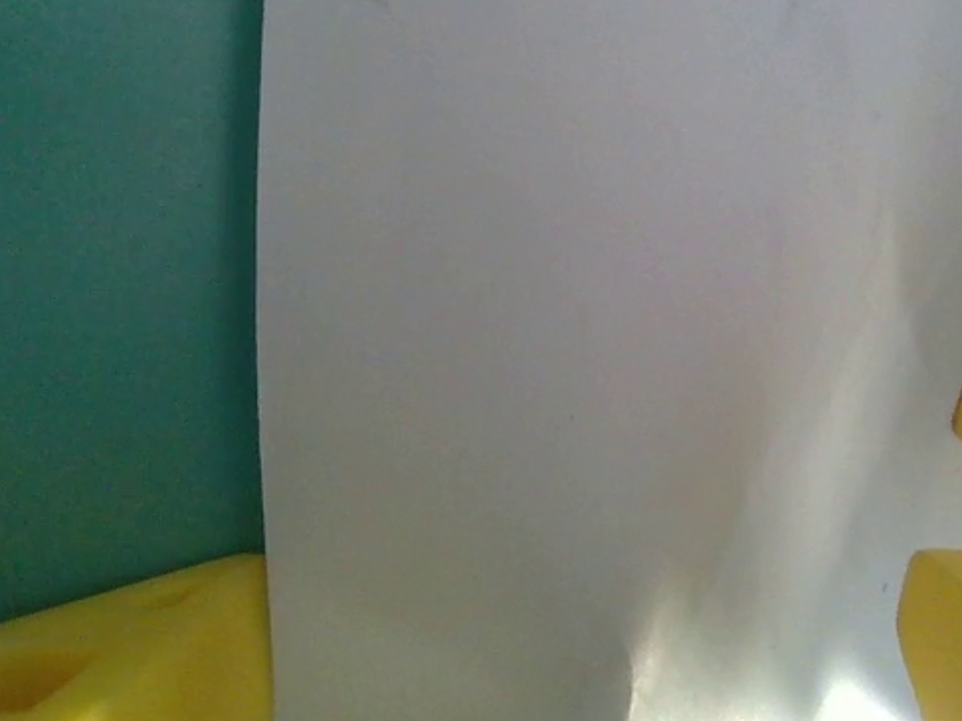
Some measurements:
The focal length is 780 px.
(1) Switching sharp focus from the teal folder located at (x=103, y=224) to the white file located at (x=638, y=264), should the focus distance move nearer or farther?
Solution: farther
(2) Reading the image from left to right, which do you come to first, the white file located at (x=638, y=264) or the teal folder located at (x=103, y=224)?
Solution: the teal folder
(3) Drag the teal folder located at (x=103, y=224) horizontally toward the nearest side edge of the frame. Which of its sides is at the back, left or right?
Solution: right
